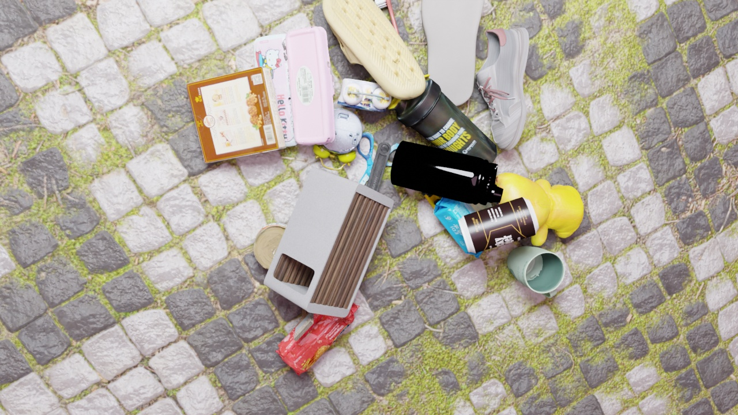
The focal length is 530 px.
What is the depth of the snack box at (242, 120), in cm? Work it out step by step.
Opposite edges: (195, 124), (277, 107)
Physical span across the line of sight ≈ 14.7 cm
Span in pixels = √((277 - 195)² + (124 - 107)²) = 84 px
Depth = focal length × physical span / span in pixels = 530 × 14.7 / 84 = 92.8 cm
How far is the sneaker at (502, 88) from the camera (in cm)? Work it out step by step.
Opposite edges: (503, 29), (499, 148)
Physical span across the line of sight ≈ 22.7 cm
Span in pixels = √((503 - 499)² + (148 - 29)²) = 119 px
Depth = focal length × physical span / span in pixels = 530 × 22.7 / 119 = 101.1 cm
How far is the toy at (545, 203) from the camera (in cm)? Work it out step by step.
Opposite edges: (499, 201), (582, 201)
Physical span across the line of sight ≈ 16.2 cm
Span in pixels = 582 - 499 = 83 px
Depth = focal length × physical span / span in pixels = 530 × 16.2 / 83 = 103.4 cm
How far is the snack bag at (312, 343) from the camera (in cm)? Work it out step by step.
Opposite edges: (355, 304), (292, 369)
Physical span across the line of sight ≈ 17.4 cm
Span in pixels = √((355 - 292)² + (369 - 304)²) = 91 px
Depth = focal length × physical span / span in pixels = 530 × 17.4 / 91 = 101.3 cm
